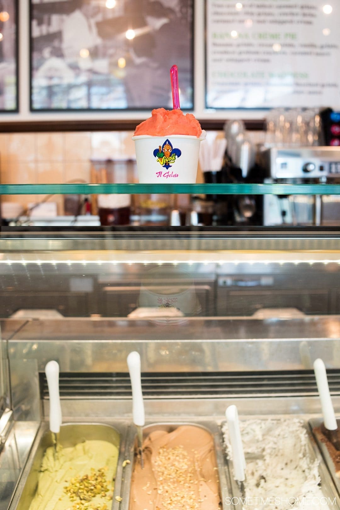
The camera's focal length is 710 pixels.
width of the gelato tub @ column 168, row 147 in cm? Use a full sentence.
The width across the gelato tub @ column 168, row 147 works out to 10cm.
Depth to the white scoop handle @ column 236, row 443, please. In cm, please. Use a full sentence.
The white scoop handle @ column 236, row 443 is at a depth of 96cm.
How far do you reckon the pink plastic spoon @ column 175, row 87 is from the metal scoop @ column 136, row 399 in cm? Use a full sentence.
The distance of the pink plastic spoon @ column 175, row 87 from the metal scoop @ column 136, row 399 is about 46cm.
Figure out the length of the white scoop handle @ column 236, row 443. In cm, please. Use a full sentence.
A ruler laid along the white scoop handle @ column 236, row 443 would read about 10cm.
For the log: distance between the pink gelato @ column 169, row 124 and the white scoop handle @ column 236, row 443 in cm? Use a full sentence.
In the real scene, the pink gelato @ column 169, row 124 and the white scoop handle @ column 236, row 443 are separated by 45cm, point to point.
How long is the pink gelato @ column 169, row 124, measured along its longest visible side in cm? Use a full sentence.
The true length of the pink gelato @ column 169, row 124, not its pixel size, is 9cm.
